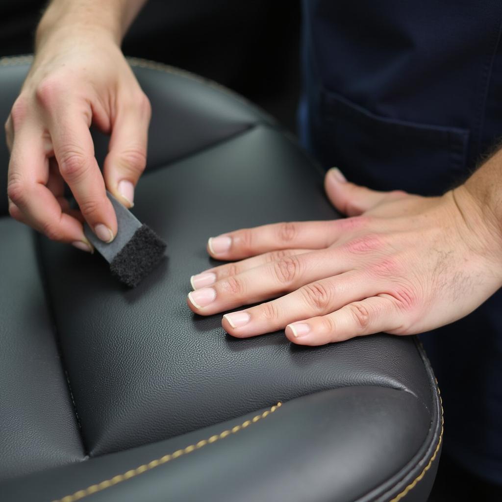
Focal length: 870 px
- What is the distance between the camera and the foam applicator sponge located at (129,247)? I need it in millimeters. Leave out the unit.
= 510
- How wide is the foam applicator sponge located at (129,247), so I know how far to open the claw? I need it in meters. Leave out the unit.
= 0.033
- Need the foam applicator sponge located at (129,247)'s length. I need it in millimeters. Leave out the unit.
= 55
